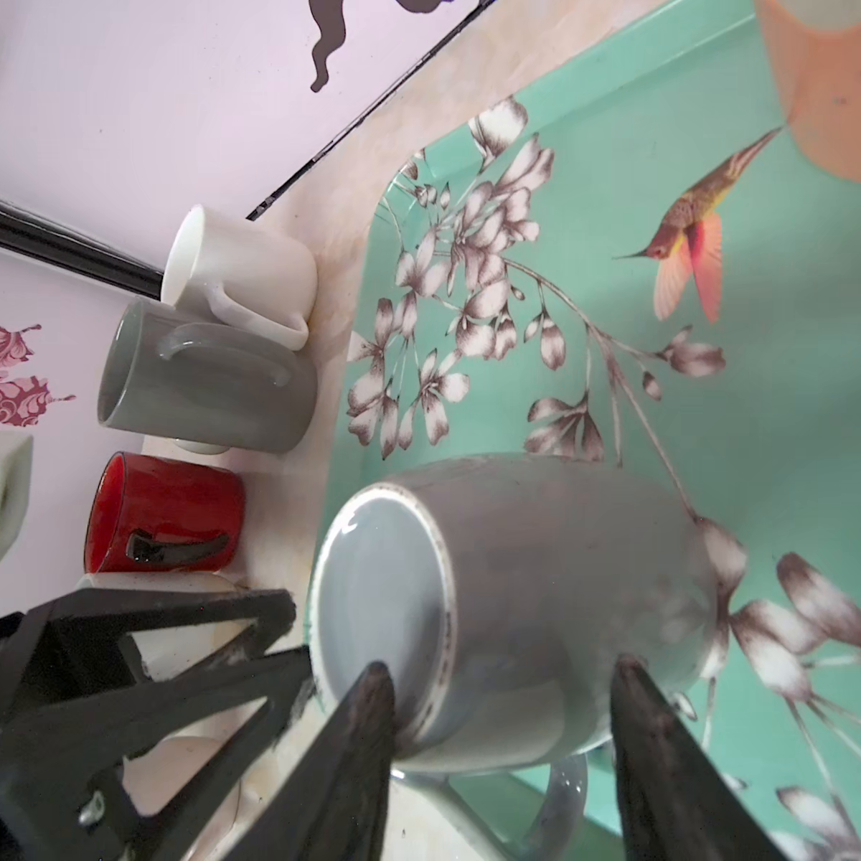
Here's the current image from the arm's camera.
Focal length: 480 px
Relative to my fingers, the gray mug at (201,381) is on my left.
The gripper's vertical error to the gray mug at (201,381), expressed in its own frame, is 3.1 centimetres down.
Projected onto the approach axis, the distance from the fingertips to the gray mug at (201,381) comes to 21.6 centimetres.
